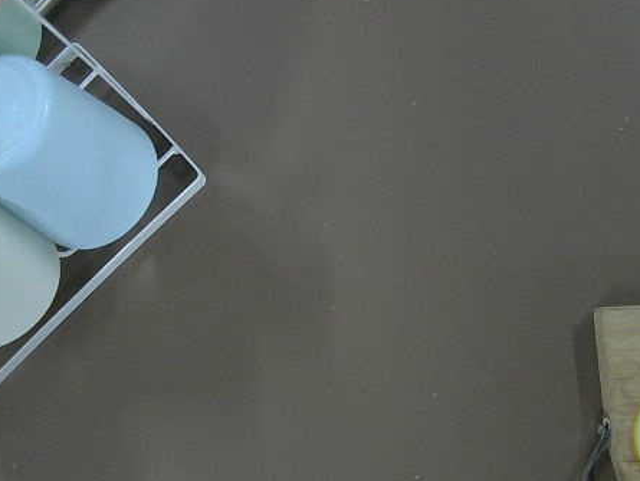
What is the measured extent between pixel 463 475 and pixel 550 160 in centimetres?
19.6

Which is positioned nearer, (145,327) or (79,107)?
(79,107)

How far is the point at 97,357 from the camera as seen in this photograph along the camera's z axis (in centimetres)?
42.0

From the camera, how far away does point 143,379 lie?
41.6 cm

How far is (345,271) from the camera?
41.5 cm

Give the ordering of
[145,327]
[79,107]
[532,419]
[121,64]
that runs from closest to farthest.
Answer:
[79,107] < [532,419] < [145,327] < [121,64]

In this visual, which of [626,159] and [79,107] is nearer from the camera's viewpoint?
[79,107]

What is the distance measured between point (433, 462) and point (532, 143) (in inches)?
7.96

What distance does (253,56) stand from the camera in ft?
1.452

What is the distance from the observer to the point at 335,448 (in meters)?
0.399

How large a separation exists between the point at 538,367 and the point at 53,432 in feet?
0.983

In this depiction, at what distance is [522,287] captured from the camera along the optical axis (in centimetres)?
40.4

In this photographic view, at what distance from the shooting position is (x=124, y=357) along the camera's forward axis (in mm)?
419

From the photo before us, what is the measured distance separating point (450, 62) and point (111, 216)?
235 millimetres

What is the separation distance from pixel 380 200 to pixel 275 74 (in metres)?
0.109

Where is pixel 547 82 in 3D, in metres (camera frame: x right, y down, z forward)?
(0.142, -0.098, 0.423)

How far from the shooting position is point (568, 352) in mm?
396

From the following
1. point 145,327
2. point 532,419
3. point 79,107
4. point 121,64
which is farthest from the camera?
point 121,64

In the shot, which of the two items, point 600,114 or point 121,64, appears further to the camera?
point 121,64

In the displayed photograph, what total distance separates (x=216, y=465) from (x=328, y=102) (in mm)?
237

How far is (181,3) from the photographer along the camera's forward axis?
45.3 cm

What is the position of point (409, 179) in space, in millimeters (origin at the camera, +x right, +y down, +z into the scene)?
(56, -38, 421)

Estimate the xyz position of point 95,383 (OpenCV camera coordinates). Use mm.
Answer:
(-142, 90, 418)
